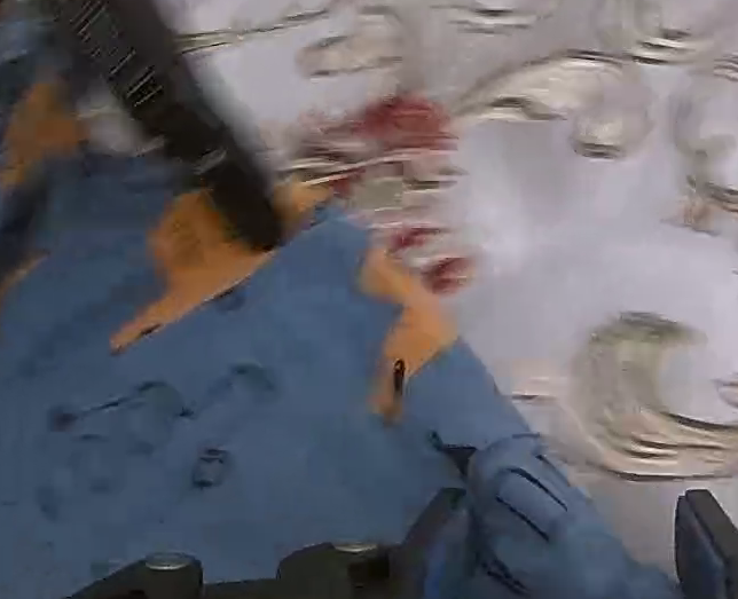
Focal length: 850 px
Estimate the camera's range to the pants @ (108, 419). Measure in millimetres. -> ~217 millimetres
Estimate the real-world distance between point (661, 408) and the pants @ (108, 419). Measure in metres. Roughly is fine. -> ~0.14 metres
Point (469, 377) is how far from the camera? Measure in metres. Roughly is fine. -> ~0.19 metres
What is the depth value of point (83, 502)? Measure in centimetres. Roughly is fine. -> ~20 centimetres
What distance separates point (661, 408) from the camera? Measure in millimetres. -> ~187 millimetres
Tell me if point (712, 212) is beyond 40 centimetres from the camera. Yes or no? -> no
